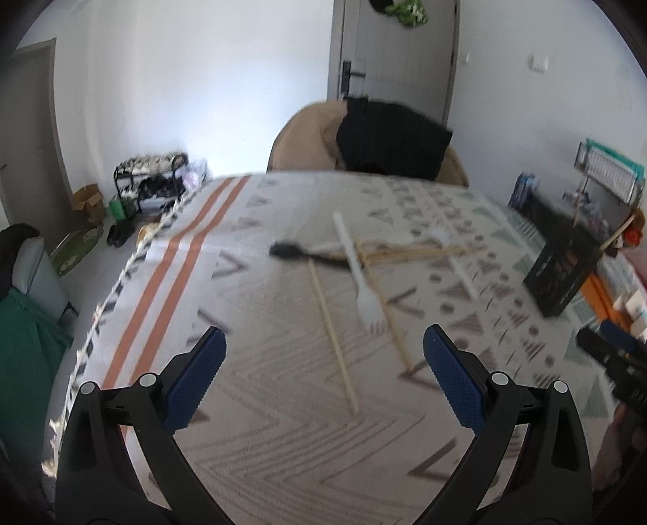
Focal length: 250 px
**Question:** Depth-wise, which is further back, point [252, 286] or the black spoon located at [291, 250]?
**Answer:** The black spoon located at [291, 250] is farther.

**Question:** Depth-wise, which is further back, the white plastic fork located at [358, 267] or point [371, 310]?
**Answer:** The white plastic fork located at [358, 267] is farther.

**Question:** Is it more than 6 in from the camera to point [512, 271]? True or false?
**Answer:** true

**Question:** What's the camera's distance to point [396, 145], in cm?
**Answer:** Close to 54.2 cm.

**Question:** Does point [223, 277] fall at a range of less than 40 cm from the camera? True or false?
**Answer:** true

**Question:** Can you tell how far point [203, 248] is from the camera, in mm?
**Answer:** The depth is 284 mm.

